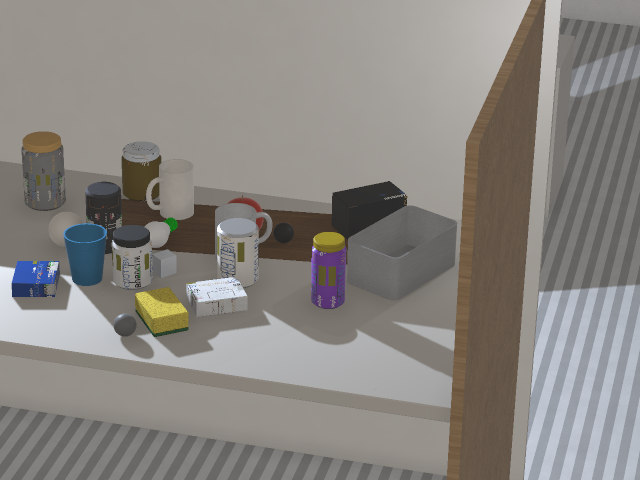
The ball at (125,325) — depth? Use meters. Round it.
Answer: 3.2 m.
what is distance of point (333,294) to the camera
Use meters. Round it.
Answer: 3.3 m.
What's the as-the-crow-flies distance from the bin at (396,242) to point (492,330)? Use meters. Round it.
Answer: 0.3 m.
What depth would a depth sensor at the camera report for the can at (238,250)? Use meters. Round it.
Answer: 3.3 m.
